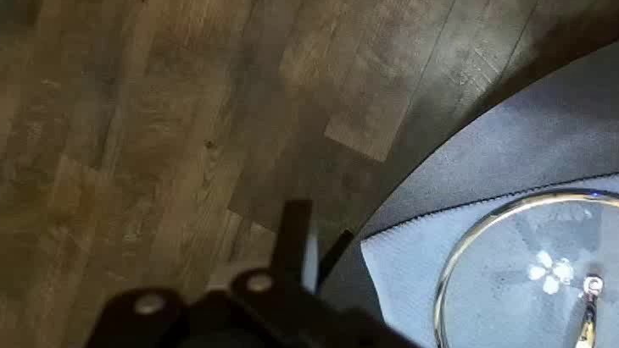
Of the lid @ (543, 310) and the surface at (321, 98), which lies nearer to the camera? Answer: the lid @ (543, 310)
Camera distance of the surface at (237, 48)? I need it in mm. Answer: 1480 millimetres
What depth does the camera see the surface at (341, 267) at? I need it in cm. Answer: 61.0 centimetres
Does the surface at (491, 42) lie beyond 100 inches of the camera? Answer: no
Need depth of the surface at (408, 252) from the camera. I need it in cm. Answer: 56.8 centimetres
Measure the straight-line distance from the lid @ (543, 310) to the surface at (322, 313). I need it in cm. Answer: 49.6 centimetres
